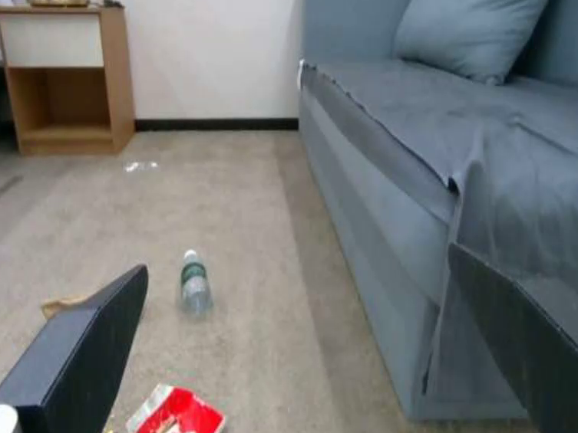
Estimate how far from the lens pixel (282, 349) is. Tell me briefly.
That's 71.0 cm.

Work out how far pixel (8, 267) is from the camera's viewpoint. Tell me briefly.
About 88.0 cm.

Between pixel (494, 132) and pixel (29, 123), which is further from where the shot was taken? Tell me briefly.
I think pixel (29, 123).

Say which is more distant from the camera: pixel (99, 47) or pixel (165, 53). Tell me briefly.
Pixel (165, 53) is further.

Guess how far pixel (124, 302) is from the lens. Tell me briefly.
It's 10.0 cm away.

